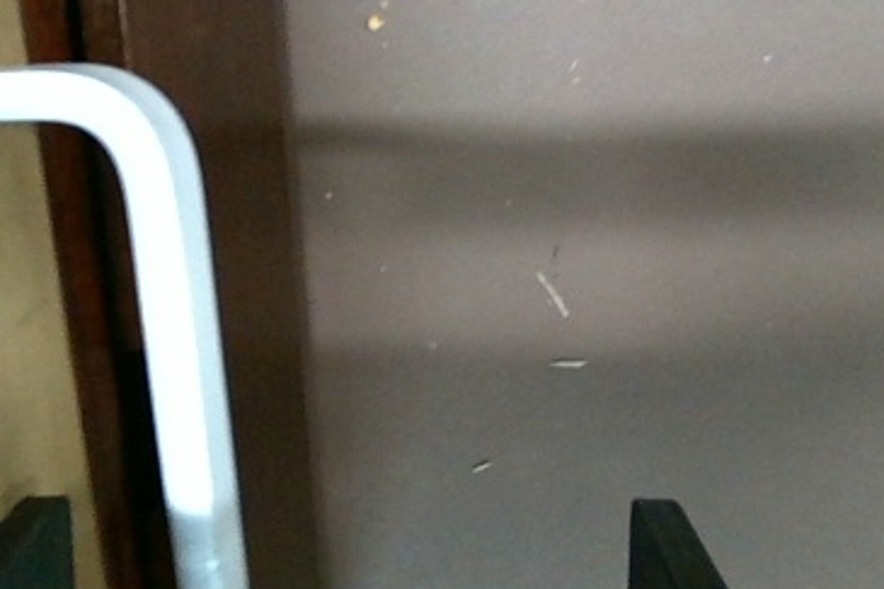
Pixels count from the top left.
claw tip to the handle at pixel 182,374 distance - 4.9 cm.
